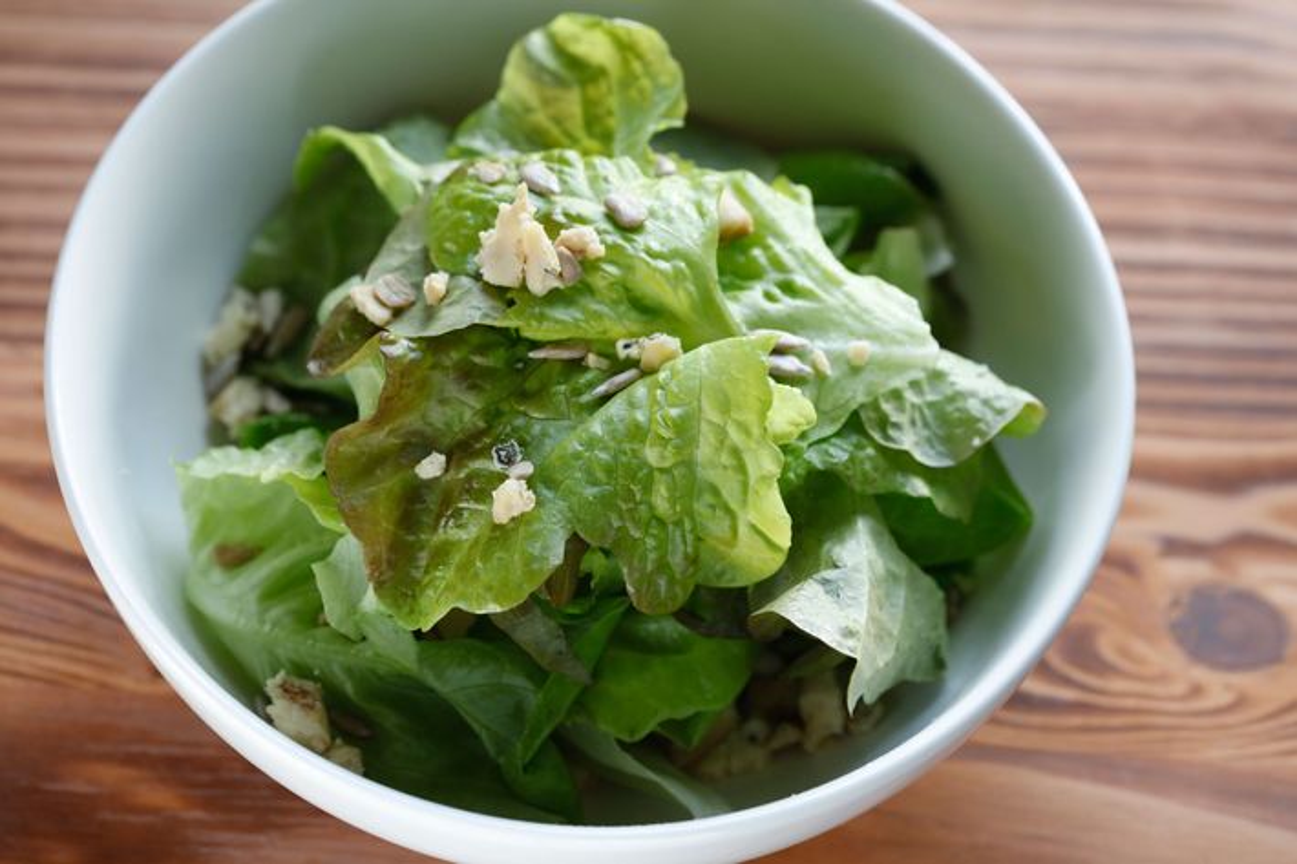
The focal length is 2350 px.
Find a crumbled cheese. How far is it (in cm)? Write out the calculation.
Position in the image: (519, 249)
Endpoints: (505, 205), (532, 293)
Apparent span = √((532 − 505)² + (293 − 205)²) = 92 px
Actual span ≈ 1.3 cm
Depth = focal length × actual span ÷ apparent span = 2350 × 1.3 ÷ 92 = 33.2 cm
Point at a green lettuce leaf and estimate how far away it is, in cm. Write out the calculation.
Position in the image: (295, 640)
Endpoints: (181, 468), (539, 819)
Apparent span = √((539 − 181)² + (819 − 468)²) = 501 px
Actual span ≈ 7.7 cm
Depth = focal length × actual span ÷ apparent span = 2350 × 7.7 ÷ 501 = 36.1 cm
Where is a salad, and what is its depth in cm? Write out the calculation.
Position in the image: (587, 446)
Endpoints: (185, 512), (1025, 395)
Apparent span = √((1025 − 185)² + (512 − 395)²) = 848 px
Actual span ≈ 12.7 cm
Depth = focal length × actual span ÷ apparent span = 2350 × 12.7 ÷ 848 = 35.2 cm
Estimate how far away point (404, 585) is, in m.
0.335
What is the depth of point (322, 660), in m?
0.358
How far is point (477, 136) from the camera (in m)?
0.383
